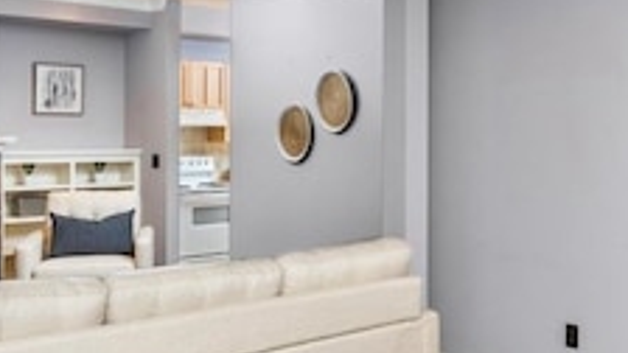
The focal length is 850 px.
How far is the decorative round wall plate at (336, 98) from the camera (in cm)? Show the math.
Opposite edges: (336, 69), (336, 134)
Actual size ≈ 39.1 cm
Size in the image = 134 - 69 = 65 px
Depth = focal length × actual size / size in the image = 850 × 39.1 / 65 = 511.3 cm
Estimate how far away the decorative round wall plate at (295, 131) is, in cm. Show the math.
Opposite edges: (295, 104), (295, 165)
Actual size ≈ 38.2 cm
Size in the image = 165 - 104 = 61 px
Depth = focal length × actual size / size in the image = 850 × 38.2 / 61 = 532.3 cm
